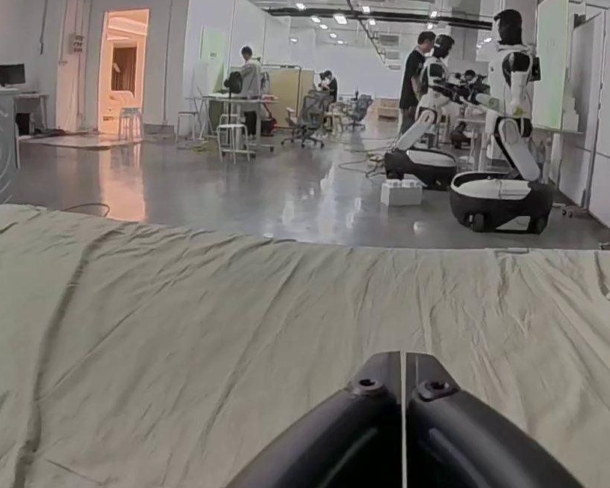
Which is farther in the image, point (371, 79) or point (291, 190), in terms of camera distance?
point (371, 79)

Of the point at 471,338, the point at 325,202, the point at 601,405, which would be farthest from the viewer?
the point at 325,202

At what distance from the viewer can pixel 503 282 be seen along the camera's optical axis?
819mm

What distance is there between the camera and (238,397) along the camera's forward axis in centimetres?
51.5

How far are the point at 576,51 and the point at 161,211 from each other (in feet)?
13.437

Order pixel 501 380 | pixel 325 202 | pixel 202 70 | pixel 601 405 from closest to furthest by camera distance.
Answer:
1. pixel 601 405
2. pixel 501 380
3. pixel 325 202
4. pixel 202 70

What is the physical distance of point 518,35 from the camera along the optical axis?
2456mm

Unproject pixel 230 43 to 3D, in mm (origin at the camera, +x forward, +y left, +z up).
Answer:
(7122, 1484, 3519)

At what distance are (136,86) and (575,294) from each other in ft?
25.044

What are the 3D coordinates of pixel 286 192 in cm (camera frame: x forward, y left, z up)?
(399.9, 17.7, 47.9)

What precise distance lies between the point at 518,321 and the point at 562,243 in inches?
88.55

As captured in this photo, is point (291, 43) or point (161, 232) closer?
point (161, 232)

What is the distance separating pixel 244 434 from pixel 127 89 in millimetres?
7730

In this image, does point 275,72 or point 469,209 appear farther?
point 275,72

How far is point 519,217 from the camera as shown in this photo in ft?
8.749

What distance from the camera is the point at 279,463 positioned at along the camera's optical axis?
0.231 ft

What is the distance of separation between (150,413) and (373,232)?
2.533m

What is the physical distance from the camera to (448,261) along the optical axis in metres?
0.948

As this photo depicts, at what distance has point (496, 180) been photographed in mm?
2745

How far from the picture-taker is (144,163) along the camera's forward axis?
509.5 cm

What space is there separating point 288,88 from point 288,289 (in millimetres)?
6379

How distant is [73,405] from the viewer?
0.465 meters

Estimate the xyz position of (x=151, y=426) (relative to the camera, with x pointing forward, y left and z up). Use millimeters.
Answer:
(454, 182, -209)
